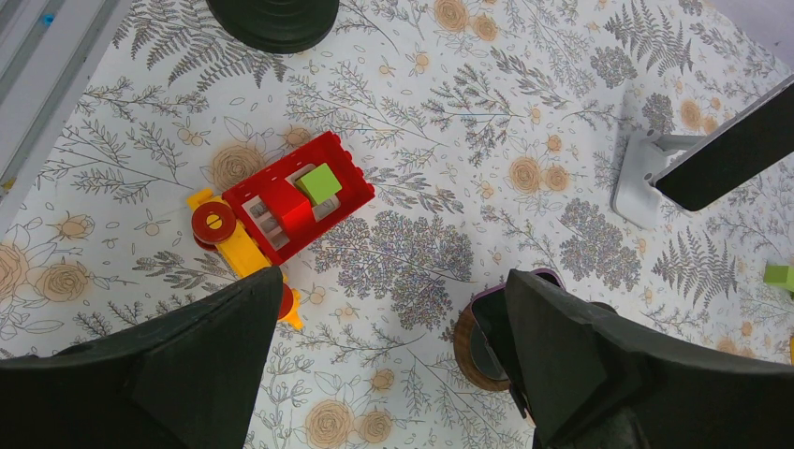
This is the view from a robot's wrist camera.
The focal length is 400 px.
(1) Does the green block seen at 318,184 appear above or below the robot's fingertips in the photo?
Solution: The green block seen at 318,184 appears above the robot's fingertips in the photo.
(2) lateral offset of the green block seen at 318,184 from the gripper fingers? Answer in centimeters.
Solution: It's 6.0 cm left.
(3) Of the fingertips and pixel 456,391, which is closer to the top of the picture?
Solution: The fingertips are nearer the top of the picture than pixel 456,391.
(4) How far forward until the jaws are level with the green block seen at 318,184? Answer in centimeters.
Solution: It's 14.6 cm.
